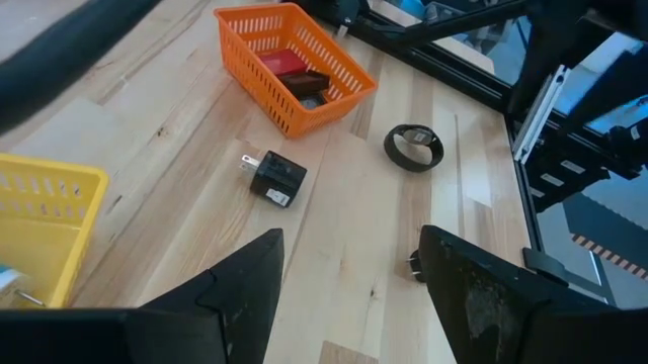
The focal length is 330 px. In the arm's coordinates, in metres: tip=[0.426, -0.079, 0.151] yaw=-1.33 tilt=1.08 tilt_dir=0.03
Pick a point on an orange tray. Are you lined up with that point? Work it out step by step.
Orange tray: pixel (261, 29)
Going straight down, the gripper lands at: (258, 349)
Offset right in the image ≈ -0.050 m
Offset up in the image ≈ 0.327 m
Image right, in the arm's axes = (cos(yaw), sin(yaw)) = (cos(-1.33), sin(-1.33)) = (0.238, -0.971)
Image up, in the arm's axes = (-sin(yaw), cos(yaw)) = (0.971, 0.238)
Move = offset right × image right + offset up × image up = -0.050 × (0.238, -0.971) + 0.327 × (0.971, 0.238) = (0.306, 0.126) m
New position = tip + move = (0.426, -0.079) + (0.306, 0.126) = (0.732, 0.047) m
Distance to move = √(0.306² + 0.126²) = 0.331 m
Lined up (within 0.02 m)? 0.331 ≥ 0.02, so no
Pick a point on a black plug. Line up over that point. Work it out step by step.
Black plug: pixel (279, 173)
Going straight down, the gripper lands at: (258, 349)
Offset right in the image ≈ -0.007 m (measured parallel to the ground, though from here the point appears right of the landing spot)
Offset up in the image ≈ 0.127 m
Image right, in the arm's axes = (cos(yaw), sin(yaw)) = (cos(-1.33), sin(-1.33)) = (0.238, -0.971)
Image up, in the arm's axes = (-sin(yaw), cos(yaw)) = (0.971, 0.238)
Move = offset right × image right + offset up × image up = -0.007 × (0.238, -0.971) + 0.127 × (0.971, 0.238) = (0.122, 0.037) m
New position = tip + move = (0.426, -0.079) + (0.122, 0.037) = (0.548, -0.042) m
Distance to move = √(0.122² + 0.037²) = 0.127 m
Lined up before moving (within 0.02 m)? 0.127 ≥ 0.02, so no
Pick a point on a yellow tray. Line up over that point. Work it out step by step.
Yellow tray: pixel (53, 191)
Going straight down, the gripper lands at: (258, 349)
Offset right in the image ≈ -0.144 m
Offset up in the image ≈ 0.068 m
Image right, in the arm's axes = (cos(yaw), sin(yaw)) = (cos(-1.33), sin(-1.33)) = (0.238, -0.971)
Image up, in the arm's axes = (-sin(yaw), cos(yaw)) = (0.971, 0.238)
Move = offset right × image right + offset up × image up = -0.144 × (0.238, -0.971) + 0.068 × (0.971, 0.238) = (0.032, 0.156) m
New position = tip + move = (0.426, -0.079) + (0.032, 0.156) = (0.458, 0.077) m
Distance to move = √(0.032² + 0.156²) = 0.159 m
Lined up before moving (within 0.02 m)? 0.159 ≥ 0.02, so no
